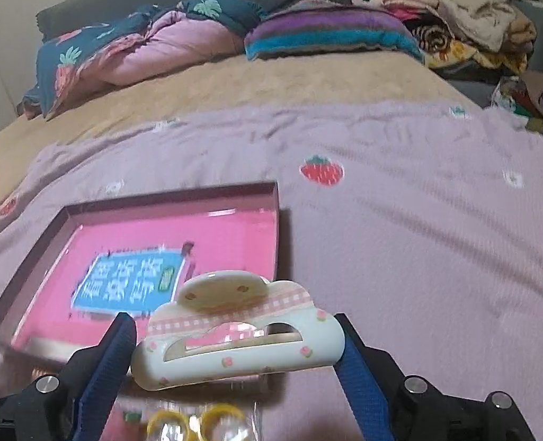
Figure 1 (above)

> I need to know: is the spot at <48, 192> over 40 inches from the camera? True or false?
false
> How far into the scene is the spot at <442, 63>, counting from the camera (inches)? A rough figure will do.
48 inches
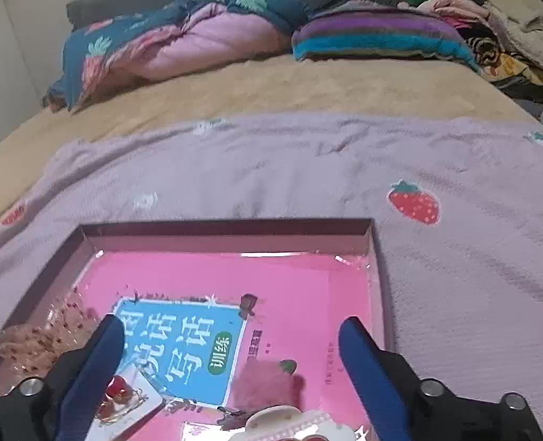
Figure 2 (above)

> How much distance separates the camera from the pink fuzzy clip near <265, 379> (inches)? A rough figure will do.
7 inches
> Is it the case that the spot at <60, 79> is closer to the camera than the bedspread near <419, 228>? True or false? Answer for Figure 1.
false
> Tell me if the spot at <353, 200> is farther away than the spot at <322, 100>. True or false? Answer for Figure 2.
false
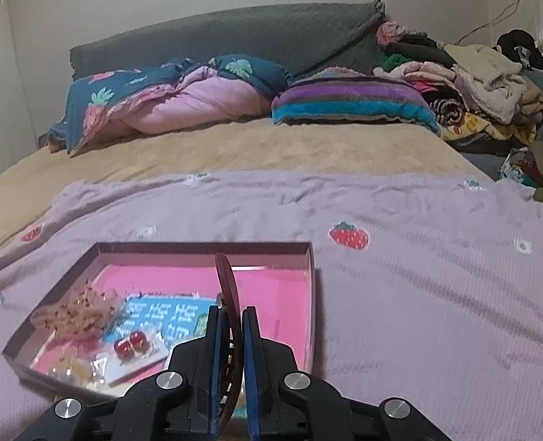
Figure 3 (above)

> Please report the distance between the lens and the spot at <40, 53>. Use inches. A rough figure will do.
76 inches
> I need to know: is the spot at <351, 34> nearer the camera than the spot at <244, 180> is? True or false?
false
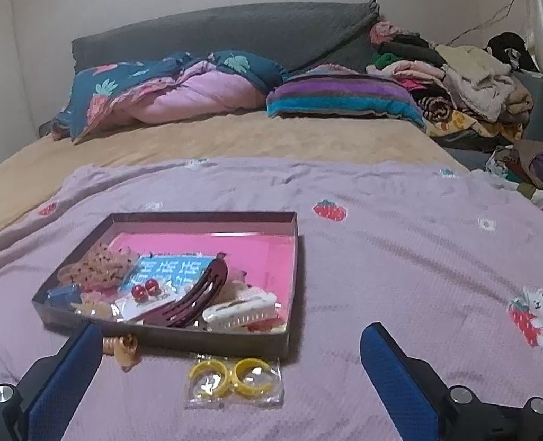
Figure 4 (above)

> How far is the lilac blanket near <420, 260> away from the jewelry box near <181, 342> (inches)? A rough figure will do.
12 inches
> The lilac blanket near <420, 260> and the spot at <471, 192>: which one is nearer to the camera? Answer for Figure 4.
the lilac blanket near <420, 260>
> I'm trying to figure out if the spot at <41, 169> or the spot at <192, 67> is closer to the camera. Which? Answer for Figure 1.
the spot at <41, 169>
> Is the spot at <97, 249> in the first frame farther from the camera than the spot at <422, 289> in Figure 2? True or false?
true
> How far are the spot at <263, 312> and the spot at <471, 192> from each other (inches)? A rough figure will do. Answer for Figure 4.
20 inches
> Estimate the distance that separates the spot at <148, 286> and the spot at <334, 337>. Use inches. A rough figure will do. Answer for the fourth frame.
9 inches
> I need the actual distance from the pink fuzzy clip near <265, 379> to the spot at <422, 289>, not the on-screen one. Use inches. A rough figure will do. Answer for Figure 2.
6 inches
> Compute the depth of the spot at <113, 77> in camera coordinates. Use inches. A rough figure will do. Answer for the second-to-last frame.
48 inches
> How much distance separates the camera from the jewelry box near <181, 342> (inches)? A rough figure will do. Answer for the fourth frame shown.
11 inches
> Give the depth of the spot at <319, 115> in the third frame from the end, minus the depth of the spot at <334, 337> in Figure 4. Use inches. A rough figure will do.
9 inches
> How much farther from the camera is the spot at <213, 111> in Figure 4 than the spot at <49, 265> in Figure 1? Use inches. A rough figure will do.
39 inches
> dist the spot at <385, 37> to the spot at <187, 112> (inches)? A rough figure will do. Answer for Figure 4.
52 inches
